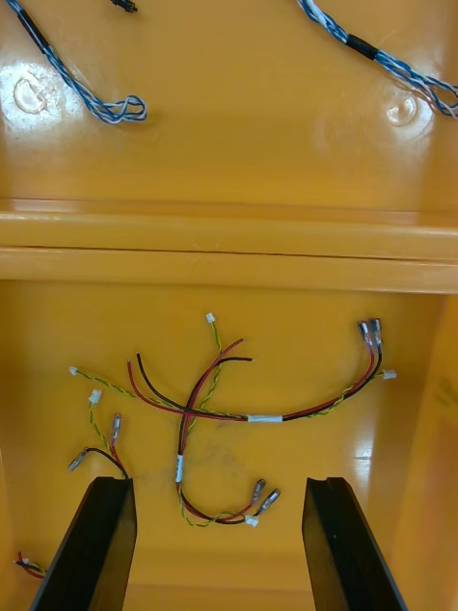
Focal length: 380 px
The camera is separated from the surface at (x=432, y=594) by 253 millimetres.
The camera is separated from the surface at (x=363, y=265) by 174 millimetres.
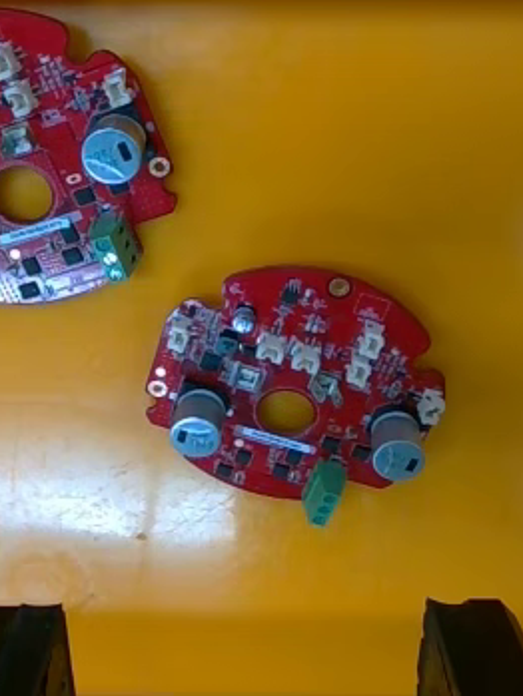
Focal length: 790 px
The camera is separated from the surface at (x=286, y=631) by 312 millimetres.
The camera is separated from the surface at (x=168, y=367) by 254 millimetres.
